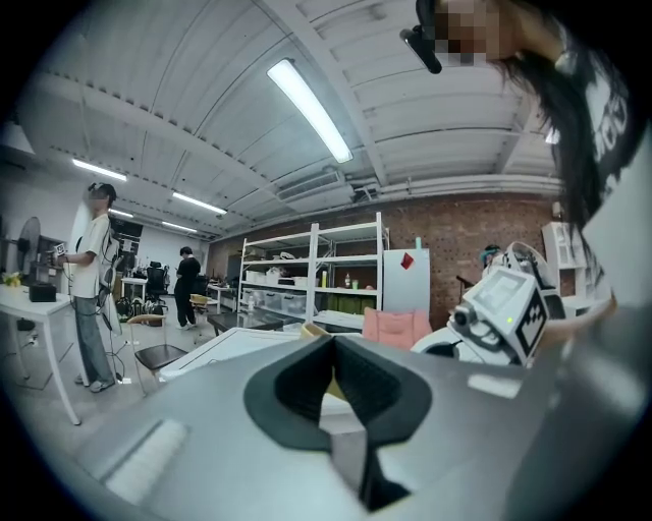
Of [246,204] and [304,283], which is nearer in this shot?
[304,283]

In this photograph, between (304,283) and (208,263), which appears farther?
(208,263)

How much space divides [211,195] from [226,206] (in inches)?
22.58

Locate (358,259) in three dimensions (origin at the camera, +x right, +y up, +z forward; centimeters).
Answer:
(38.5, 0.8, 208.0)

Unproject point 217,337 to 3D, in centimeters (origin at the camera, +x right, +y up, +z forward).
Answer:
(-59.4, -40.7, 65.9)

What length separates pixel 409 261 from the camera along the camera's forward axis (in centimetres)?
170.4

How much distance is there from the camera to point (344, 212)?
9.711 feet

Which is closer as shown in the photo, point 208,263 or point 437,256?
point 437,256

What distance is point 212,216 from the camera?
13.577 ft

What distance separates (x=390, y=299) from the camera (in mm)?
1743

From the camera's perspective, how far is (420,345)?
170mm

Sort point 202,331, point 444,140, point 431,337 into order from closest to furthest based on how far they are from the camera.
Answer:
point 431,337
point 444,140
point 202,331

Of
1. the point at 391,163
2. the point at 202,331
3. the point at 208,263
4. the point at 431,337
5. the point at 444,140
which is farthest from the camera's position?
the point at 208,263

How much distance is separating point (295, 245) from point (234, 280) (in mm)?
2468

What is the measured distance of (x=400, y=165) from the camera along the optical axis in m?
2.099

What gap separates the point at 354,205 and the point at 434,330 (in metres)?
2.504

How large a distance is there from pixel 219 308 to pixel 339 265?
3702 millimetres

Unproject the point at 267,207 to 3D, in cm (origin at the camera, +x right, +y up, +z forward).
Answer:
(-162.0, 139.2, 371.9)

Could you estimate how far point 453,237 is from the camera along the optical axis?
1985mm

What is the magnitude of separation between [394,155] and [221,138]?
8.229ft

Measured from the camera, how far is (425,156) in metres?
1.818

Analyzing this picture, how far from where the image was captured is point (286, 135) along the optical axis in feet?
5.514

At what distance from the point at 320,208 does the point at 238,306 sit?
113.65 inches
